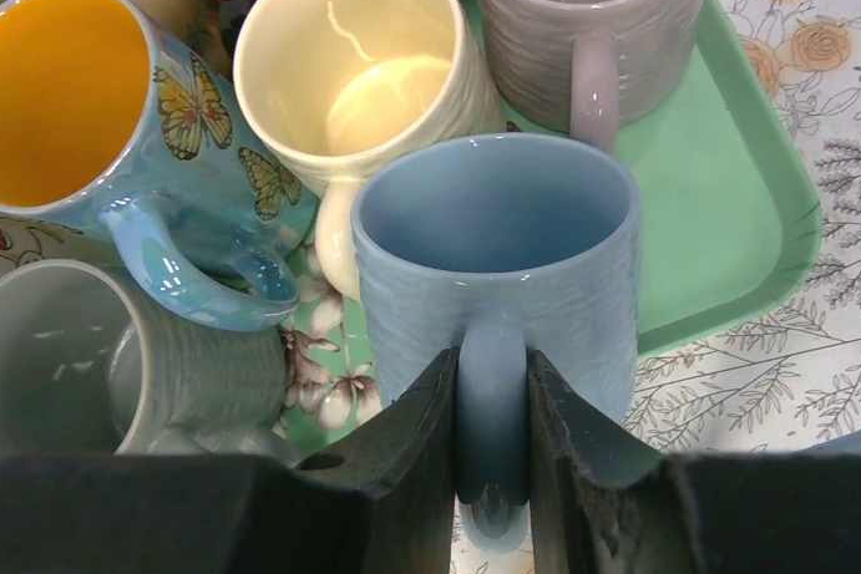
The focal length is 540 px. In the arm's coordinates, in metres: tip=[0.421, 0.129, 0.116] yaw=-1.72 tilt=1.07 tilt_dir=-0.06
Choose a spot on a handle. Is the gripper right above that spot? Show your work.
Handle: pixel (593, 60)
Going straight down, the gripper lands at: (491, 362)
Gap right in the picture ≈ 0.032 m
Gap up in the picture ≈ 0.107 m
Picture right, in the arm's axes = (cos(yaw), sin(yaw)) = (cos(-1.72), sin(-1.72)) = (-0.149, -0.989)
Picture up, in the arm's axes = (-sin(yaw), cos(yaw)) = (0.989, -0.149)
Move = gap right * picture right + gap up * picture up = 0.032 * (-0.149, -0.989) + 0.107 * (0.989, -0.149) = (0.101, -0.048) m
Target = tip + move = (0.421, 0.129) + (0.101, -0.048) = (0.522, 0.081) m
Distance to move = sqrt(0.101^2 + (-0.048)^2) = 0.112 m
Lined up (within 0.02 m)? 0.112 >= 0.02, so no
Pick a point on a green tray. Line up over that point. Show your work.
Green tray: pixel (733, 218)
Going straight down, the gripper lands at: (491, 362)
Gap right in the picture ≈ 0.095 m
Gap up in the picture ≈ 0.072 m
Picture right, in the arm's axes = (cos(yaw), sin(yaw)) = (cos(-1.72), sin(-1.72)) = (-0.149, -0.989)
Picture up, in the arm's axes = (-sin(yaw), cos(yaw)) = (0.989, -0.149)
Move = gap right * picture right + gap up * picture up = 0.095 * (-0.149, -0.989) + 0.072 * (0.989, -0.149) = (0.057, -0.105) m
Target = tip + move = (0.421, 0.129) + (0.057, -0.105) = (0.478, 0.024) m
Distance to move = sqrt(0.057^2 + (-0.105)^2) = 0.119 m
Lined up to begin with (within 0.02 m)? 0.119 >= 0.02, so no
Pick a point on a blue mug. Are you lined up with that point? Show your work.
Blue mug: pixel (204, 224)
Going straight down, the gripper lands at: (491, 362)
Gap right in the picture ≈ -0.122 m
Gap up in the picture ≈ 0.059 m
Picture right, in the arm's axes = (cos(yaw), sin(yaw)) = (cos(-1.72), sin(-1.72)) = (-0.149, -0.989)
Picture up, in the arm's axes = (-sin(yaw), cos(yaw)) = (0.989, -0.149)
Move = gap right * picture right + gap up * picture up = -0.122 * (-0.149, -0.989) + 0.059 * (0.989, -0.149) = (0.077, 0.112) m
Target = tip + move = (0.421, 0.129) + (0.077, 0.112) = (0.498, 0.241) m
Distance to move = sqrt(0.077^2 + 0.112^2) = 0.136 m
Lined up (within 0.02 m)? 0.136 >= 0.02, so no
